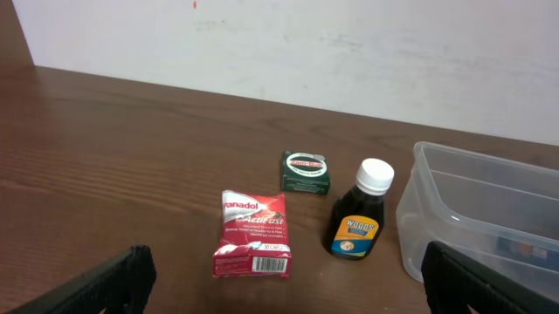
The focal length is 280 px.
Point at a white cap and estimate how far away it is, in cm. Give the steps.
Pixel: (376, 174)
Opposite edges: (369, 194), (380, 160)
Size in pixels = sqrt((380 - 369)^2 + (194 - 160)^2) = 36 px
Actual size ≈ 3.2 cm
Depth = focal length * actual size / size in pixels = 280 * 3.2 / 36 = 24.9 cm
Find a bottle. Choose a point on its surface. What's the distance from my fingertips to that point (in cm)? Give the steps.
Where the fingertips would meet: pixel (279, 257), depth ≈ 9.5 cm
Bottle: pixel (355, 225), depth ≈ 26.7 cm
Ahead = object depth - fingertip depth = 26.7 - 9.5 = 17.2 cm
Right of the fingertips ≈ 7.0 cm
Down from the fingertips ≈ 3.1 cm
Distance = sqrt(ahead^2 + right^2 + down^2) = sqrt(17.2^2 + 7.0^2 + 3.1^2) = 18.8 cm
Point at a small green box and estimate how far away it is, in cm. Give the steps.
Pixel: (306, 177)
Opposite edges: (281, 170), (328, 175)
Size in pixels = sqrt((328 - 281)^2 + (175 - 170)^2) = 47 px
Actual size ≈ 6.2 cm
Depth = focal length * actual size / size in pixels = 280 * 6.2 / 47 = 36.9 cm
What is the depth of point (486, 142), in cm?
59.4
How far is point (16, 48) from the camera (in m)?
0.571
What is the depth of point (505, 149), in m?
0.578
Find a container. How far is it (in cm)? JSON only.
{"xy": [478, 205], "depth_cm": 36.6}
